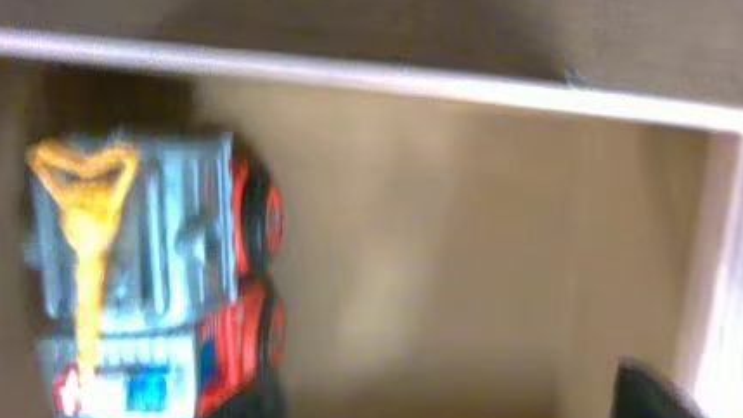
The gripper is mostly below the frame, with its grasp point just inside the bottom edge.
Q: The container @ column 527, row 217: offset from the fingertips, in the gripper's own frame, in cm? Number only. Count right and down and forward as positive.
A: 3.6, 3.2, 13.0
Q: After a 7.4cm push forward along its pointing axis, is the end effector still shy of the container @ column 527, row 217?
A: Yes
